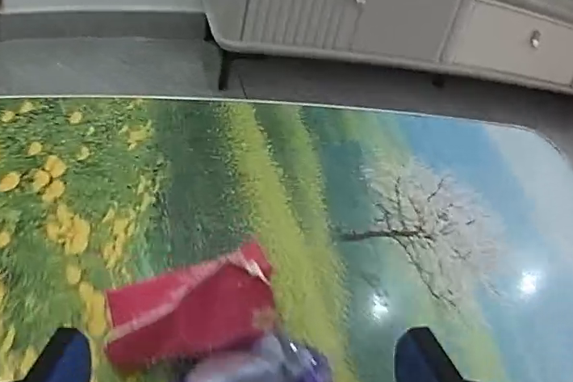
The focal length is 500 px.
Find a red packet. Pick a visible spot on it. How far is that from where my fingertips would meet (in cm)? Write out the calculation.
Where the fingertips would meet: pixel (243, 330), depth ≈ 13.1 cm
Red packet: pixel (212, 306), depth ≈ 18.2 cm
Forward = object depth − fingertip depth = 18.2 − 13.1 = 5.1 cm
Right of the fingertips ≈ -1.1 cm
Down from the fingertips ≈ 0.5 cm
Straight-line distance = √(forward² + right² + down²) = √(5.1² + (-1.1)² + 0.5²) = 5.2 cm
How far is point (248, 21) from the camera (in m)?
1.117
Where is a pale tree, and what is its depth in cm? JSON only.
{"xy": [423, 211], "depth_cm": 29.4}
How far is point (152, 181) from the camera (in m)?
0.277
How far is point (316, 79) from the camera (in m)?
1.362
